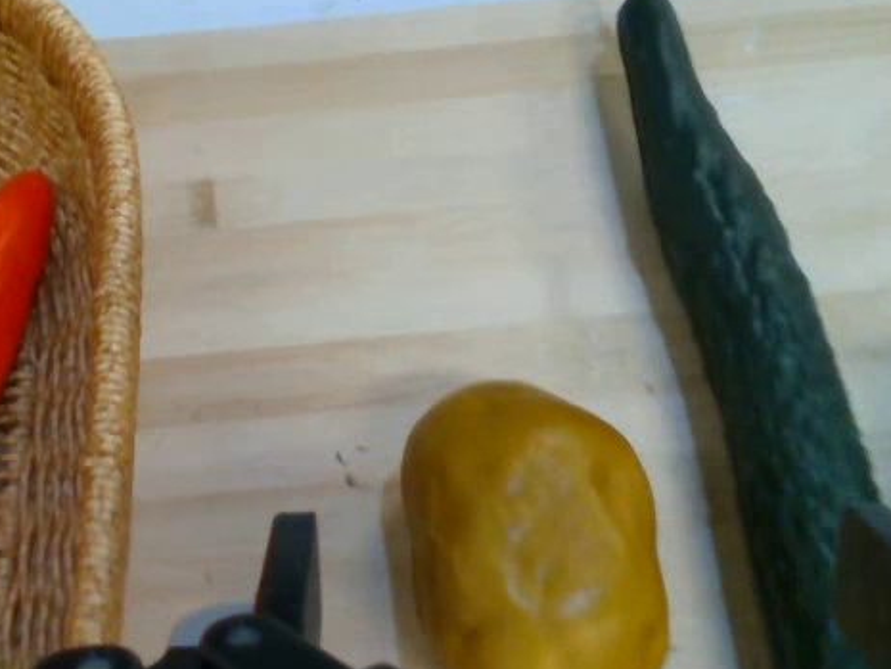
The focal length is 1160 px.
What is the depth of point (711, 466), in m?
0.34
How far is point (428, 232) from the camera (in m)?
0.38
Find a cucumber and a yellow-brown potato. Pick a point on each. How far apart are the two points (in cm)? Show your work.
Cucumber: at (748, 334), depth ≈ 32.2 cm
Yellow-brown potato: at (539, 543), depth ≈ 27.2 cm
Offset in the image plane ≈ 8.2 cm
Depth offset = 32.2 - 27.2 = 5.0 cm
Straight-line distance = sqrt(offset in the image plane^2 + depth offset^2) = sqrt(8.2^2 + 5.0^2) = 9.6 cm
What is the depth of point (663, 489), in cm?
33.5
